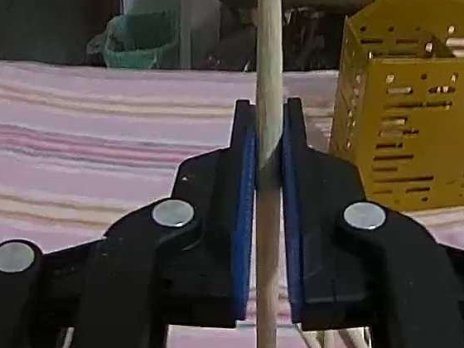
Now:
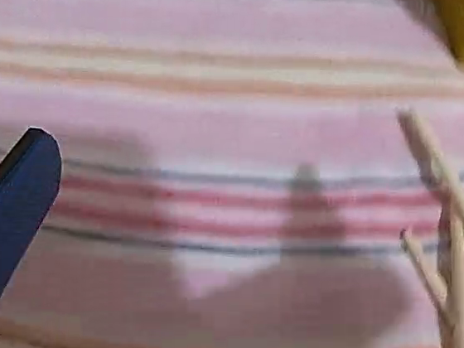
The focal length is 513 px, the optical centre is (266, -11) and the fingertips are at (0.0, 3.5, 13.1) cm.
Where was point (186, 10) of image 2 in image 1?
[153, 182]
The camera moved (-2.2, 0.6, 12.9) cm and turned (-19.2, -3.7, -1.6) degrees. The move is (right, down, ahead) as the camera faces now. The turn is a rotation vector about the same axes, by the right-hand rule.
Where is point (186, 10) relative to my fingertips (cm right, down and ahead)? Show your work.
In image 1: (153, 182)
Lens distortion: too large to triangulate
Depth ≈ 26.3 cm
Right of the camera = (x − centre x) × depth / focal length = (186 − 266) × 26.3 / 513 = -4.1 cm
Down from the camera = (y − centre y) × depth / focal length = (10 − (-11)) × 26.3 / 513 = 1.1 cm
From the fingertips = (right, down, depth) − fingertips = (-4.1, 1.1, 26.3) − (0.0, 3.5, 13.1) = (-4.1, -2.4, 13.2) cm
If I closed now, would that point be between the fingertips? no
